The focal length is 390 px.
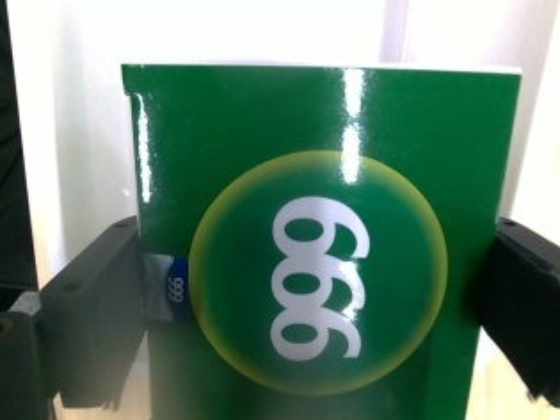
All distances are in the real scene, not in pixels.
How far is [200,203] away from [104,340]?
0.101 ft

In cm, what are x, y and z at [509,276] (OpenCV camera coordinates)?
(4.6, 1.3, 7.8)

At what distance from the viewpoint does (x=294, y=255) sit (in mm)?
78

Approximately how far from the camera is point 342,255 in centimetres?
7.8

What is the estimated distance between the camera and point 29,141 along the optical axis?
10.27 inches

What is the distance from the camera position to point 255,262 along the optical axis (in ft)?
0.26

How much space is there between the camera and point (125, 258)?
78mm

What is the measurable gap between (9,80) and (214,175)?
0.33 m

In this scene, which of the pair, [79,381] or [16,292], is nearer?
[79,381]

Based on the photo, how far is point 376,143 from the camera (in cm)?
7.4

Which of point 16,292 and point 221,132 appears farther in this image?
point 16,292

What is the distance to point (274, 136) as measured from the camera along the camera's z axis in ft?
0.24

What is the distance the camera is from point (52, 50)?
246 mm

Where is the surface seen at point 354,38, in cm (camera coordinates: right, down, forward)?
(4.7, -10.9, 24.5)

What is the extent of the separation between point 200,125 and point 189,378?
0.06 m

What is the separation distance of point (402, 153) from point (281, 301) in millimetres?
38

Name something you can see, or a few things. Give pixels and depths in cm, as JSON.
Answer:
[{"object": "box", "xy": [313, 219], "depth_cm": 7.6}]
